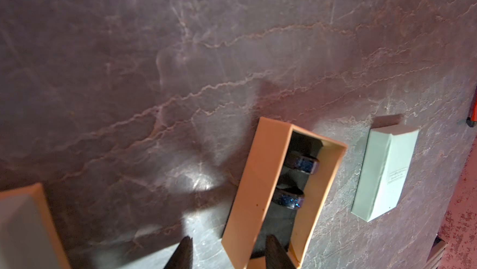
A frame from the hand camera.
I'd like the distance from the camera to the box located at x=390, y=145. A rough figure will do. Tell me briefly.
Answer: Maybe 15 cm.
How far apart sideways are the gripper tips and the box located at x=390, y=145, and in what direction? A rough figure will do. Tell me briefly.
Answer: It comes to 13 cm to the right.
